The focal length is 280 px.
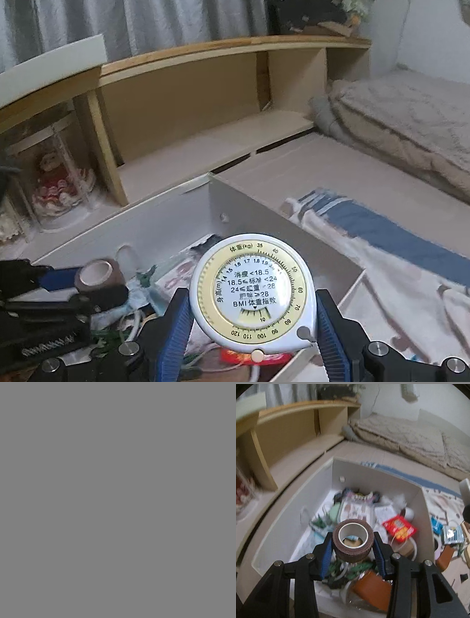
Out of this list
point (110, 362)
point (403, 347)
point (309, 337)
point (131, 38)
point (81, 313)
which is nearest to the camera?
point (110, 362)

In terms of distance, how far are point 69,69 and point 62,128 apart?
0.503 ft

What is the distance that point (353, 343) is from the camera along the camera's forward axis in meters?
0.071

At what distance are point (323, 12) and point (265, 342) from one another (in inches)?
40.80

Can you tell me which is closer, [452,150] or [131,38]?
[452,150]

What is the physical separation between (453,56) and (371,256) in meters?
0.871

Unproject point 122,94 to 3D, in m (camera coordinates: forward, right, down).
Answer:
(0.682, -0.307, -0.269)

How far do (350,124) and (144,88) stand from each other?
1.903 ft

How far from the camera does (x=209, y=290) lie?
10.6cm

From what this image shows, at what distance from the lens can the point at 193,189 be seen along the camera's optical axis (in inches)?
15.71

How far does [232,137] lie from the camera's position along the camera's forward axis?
2.609 feet

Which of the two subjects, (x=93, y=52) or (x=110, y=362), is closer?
(x=110, y=362)

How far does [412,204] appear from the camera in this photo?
1.673 feet

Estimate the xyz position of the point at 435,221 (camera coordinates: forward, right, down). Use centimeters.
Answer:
(45.8, 40.7, 5.0)

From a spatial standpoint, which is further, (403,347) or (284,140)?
(284,140)

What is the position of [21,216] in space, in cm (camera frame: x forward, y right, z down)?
(47.1, -46.6, 3.8)

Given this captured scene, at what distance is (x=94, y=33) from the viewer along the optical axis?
0.600m

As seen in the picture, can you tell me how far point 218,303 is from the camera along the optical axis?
10.3 centimetres

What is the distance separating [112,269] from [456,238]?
56.4 centimetres

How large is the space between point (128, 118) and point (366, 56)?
0.918m

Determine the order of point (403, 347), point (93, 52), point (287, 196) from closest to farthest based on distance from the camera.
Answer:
point (403, 347), point (93, 52), point (287, 196)

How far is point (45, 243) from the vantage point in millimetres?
472

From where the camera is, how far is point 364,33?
88.4cm
